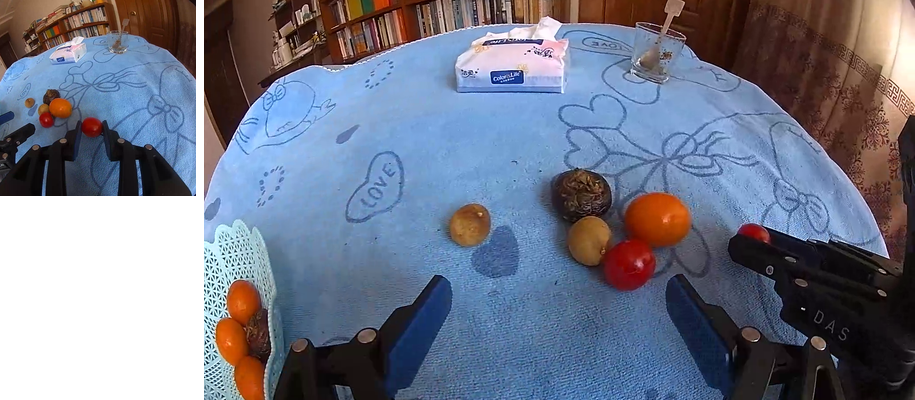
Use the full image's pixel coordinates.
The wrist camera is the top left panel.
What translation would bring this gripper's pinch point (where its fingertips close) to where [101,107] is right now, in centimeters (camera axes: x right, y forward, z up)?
(1.3, 3.1, 2.3)

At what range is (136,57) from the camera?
244 millimetres

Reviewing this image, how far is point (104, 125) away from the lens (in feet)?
0.366

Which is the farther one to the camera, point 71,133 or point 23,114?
point 23,114

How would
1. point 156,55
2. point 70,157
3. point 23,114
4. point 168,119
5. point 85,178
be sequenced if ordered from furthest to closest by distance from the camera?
point 156,55 → point 23,114 → point 168,119 → point 85,178 → point 70,157

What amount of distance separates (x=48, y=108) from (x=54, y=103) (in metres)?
0.033

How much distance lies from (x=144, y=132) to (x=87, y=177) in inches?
3.91

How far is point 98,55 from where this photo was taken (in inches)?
11.34

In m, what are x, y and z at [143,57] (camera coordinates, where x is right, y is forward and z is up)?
(0.137, 0.237, 0.122)

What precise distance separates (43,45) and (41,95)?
2.090m

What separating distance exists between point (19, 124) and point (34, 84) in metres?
0.153

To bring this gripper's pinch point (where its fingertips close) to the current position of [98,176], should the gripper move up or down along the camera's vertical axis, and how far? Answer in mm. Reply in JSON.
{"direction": "down", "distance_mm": 61}

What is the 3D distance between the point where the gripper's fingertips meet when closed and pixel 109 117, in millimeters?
31

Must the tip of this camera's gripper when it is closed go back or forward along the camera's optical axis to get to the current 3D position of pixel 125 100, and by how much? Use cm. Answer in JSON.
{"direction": "forward", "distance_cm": 2.9}

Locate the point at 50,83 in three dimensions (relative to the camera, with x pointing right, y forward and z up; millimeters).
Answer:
(-139, 244, 42)

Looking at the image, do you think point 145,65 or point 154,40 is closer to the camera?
point 145,65

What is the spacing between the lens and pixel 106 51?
12.06 inches

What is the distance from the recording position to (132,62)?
233 millimetres

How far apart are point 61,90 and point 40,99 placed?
2.48 inches

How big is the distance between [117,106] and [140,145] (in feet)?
0.238

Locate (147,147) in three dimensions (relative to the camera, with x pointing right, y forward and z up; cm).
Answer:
(4.5, 6.5, -4.4)

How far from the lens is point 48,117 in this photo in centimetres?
14.1

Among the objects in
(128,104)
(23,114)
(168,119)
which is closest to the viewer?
(168,119)

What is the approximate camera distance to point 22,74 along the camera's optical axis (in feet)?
1.283

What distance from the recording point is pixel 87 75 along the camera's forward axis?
0.229 metres

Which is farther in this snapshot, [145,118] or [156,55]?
[156,55]

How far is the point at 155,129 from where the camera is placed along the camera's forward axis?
0.112 metres
